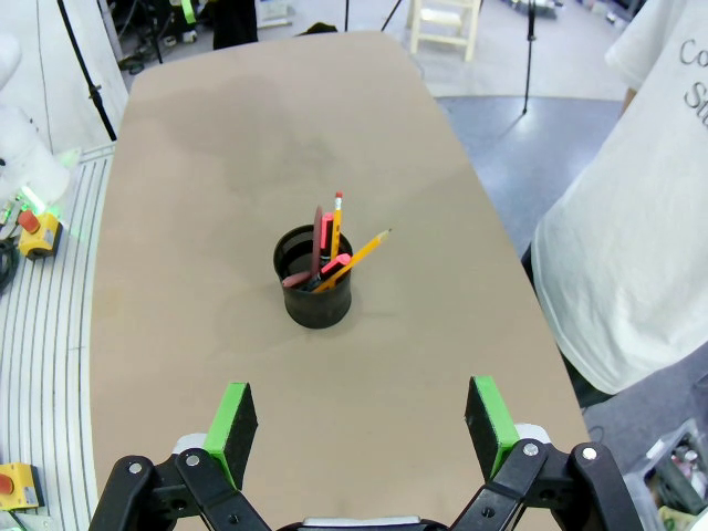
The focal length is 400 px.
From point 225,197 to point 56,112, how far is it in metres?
1.591

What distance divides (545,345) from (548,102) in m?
2.401

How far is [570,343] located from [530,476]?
0.589m

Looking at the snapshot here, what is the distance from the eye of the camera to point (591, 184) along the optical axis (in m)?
0.504

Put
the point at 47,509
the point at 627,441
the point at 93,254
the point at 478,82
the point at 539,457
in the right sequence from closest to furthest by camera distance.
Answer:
the point at 539,457
the point at 47,509
the point at 93,254
the point at 627,441
the point at 478,82

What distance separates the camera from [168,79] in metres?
0.732

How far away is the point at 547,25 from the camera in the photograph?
114.45 inches

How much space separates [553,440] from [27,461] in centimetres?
81.2

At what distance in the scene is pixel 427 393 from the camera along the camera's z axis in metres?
0.443

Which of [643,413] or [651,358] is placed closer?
[651,358]

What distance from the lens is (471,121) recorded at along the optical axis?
2.104 metres

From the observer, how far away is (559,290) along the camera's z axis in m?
0.590

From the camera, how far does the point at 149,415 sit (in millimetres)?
416

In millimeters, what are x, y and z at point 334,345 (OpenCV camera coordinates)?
(-22, 82, 469)

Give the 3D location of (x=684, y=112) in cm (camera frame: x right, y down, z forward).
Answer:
(38.3, -19.0, 32.2)

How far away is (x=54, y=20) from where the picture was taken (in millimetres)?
1060

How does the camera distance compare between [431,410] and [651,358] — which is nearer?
[431,410]
